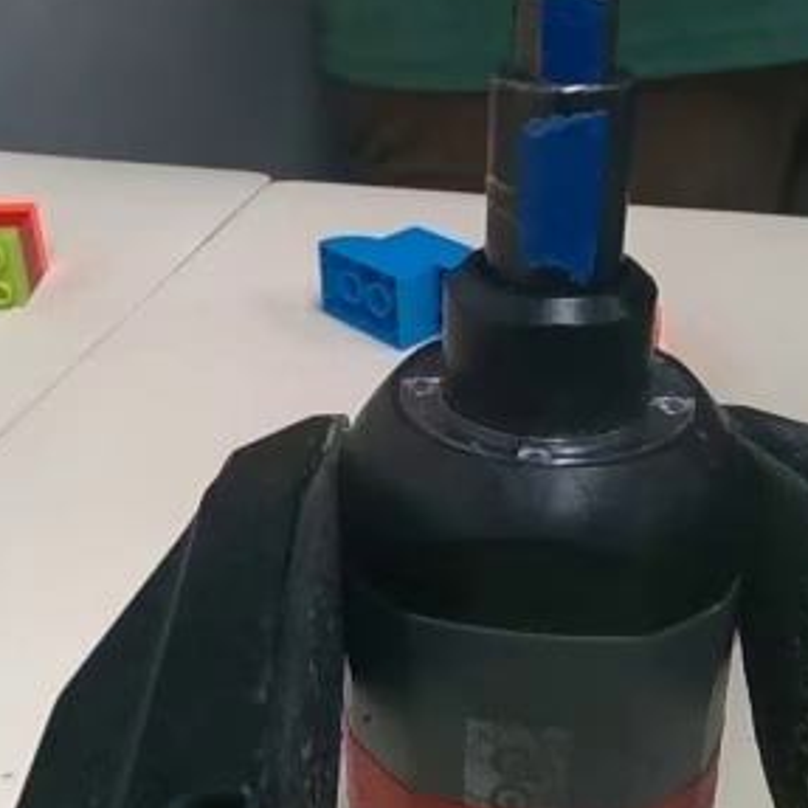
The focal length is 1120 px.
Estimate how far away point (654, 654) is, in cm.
8.1
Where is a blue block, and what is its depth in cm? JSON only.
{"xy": [378, 280], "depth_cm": 41.7}
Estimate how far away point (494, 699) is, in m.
0.083
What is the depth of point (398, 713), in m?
0.089
